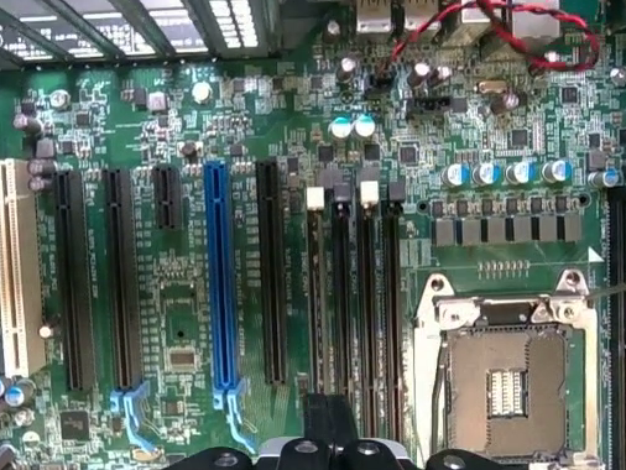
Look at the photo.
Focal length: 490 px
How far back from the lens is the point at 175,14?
153mm

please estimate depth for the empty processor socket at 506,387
210mm

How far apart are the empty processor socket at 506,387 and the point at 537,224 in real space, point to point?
70mm

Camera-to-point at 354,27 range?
186mm

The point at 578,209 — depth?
208mm

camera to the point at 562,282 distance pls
208mm

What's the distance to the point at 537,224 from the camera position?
203mm

